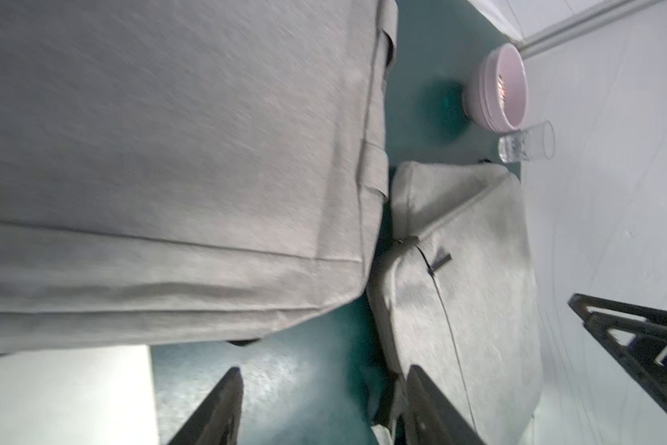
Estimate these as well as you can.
1. If the gripper were to line up with the fabric seen at (165, 161), would it shift left or right?
Left
2. In the approach direction, what's the distance between the fingertips and the fabric seen at (165, 161)? (Unit: inches)
3.0 inches
3. Robot, how far up or down in your own frame do you need to shift to line up with the fabric seen at (165, 161)? (Unit: inches)
Up: 2.3 inches
